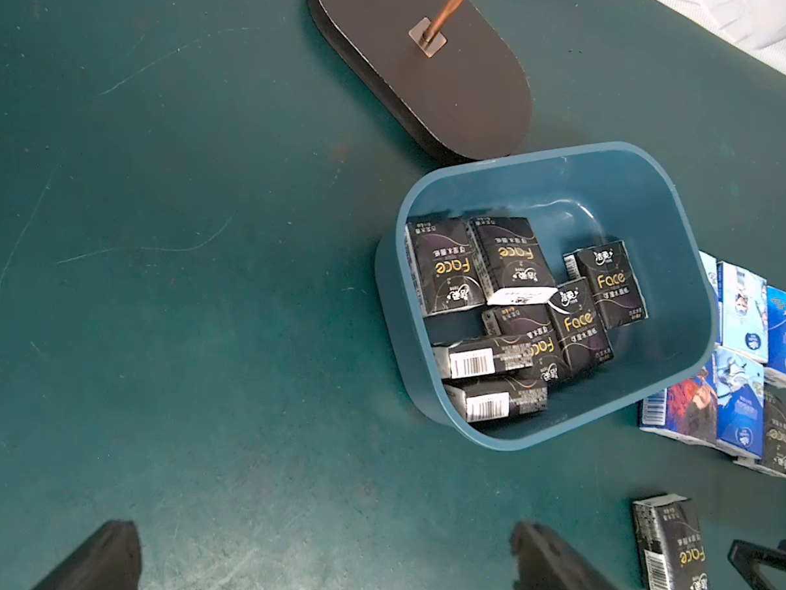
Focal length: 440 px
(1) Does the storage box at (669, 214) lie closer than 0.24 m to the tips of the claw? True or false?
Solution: False.
